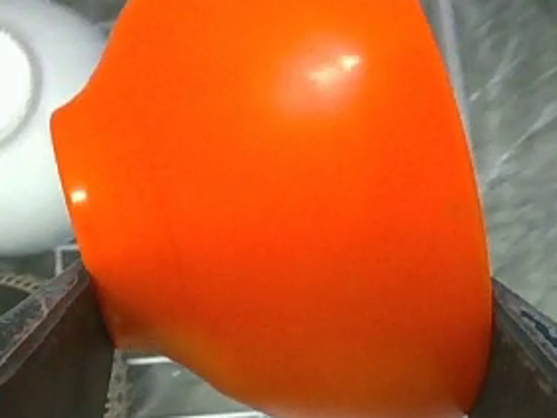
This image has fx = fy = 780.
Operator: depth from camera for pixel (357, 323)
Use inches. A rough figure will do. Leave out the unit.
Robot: 4
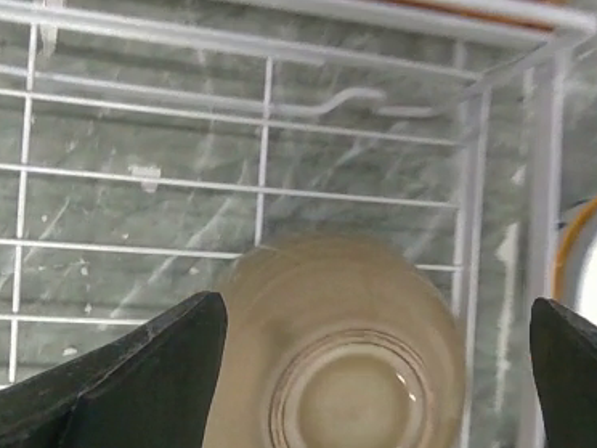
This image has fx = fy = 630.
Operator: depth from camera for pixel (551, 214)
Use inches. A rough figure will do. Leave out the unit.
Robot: 8
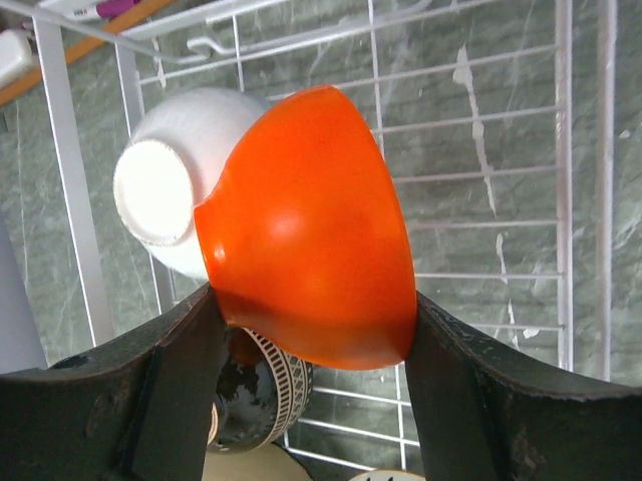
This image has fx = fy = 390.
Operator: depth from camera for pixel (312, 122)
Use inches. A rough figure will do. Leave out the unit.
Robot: 5
